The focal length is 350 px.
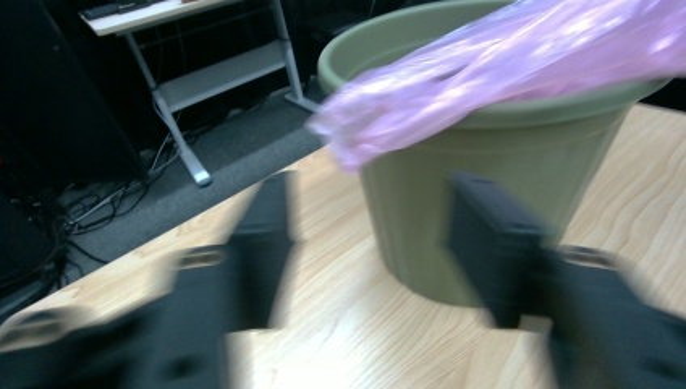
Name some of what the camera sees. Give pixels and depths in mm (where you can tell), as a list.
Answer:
- bag (486,73)
- bucket (429,219): 241 mm

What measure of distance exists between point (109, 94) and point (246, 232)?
77.74 inches

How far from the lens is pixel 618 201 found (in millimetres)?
367

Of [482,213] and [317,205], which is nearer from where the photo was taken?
[482,213]

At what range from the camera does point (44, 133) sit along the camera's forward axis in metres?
1.445

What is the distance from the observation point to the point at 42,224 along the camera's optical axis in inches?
54.15

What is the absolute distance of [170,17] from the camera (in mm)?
1271

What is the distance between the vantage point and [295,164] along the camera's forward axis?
1.672ft

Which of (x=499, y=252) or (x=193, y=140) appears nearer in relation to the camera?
(x=499, y=252)

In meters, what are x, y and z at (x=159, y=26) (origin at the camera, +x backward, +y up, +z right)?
(-1.700, 0.817, -0.891)

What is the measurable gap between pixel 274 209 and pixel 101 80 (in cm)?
193.9

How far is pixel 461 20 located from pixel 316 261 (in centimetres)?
27.0

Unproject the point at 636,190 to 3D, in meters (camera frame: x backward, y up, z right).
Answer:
(-0.376, 0.004, 0.319)

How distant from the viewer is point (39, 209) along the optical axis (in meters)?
1.435

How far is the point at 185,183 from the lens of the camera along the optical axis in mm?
1709

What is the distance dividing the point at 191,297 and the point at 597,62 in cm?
19.1

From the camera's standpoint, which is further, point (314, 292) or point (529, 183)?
point (314, 292)

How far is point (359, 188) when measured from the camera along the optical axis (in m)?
0.446
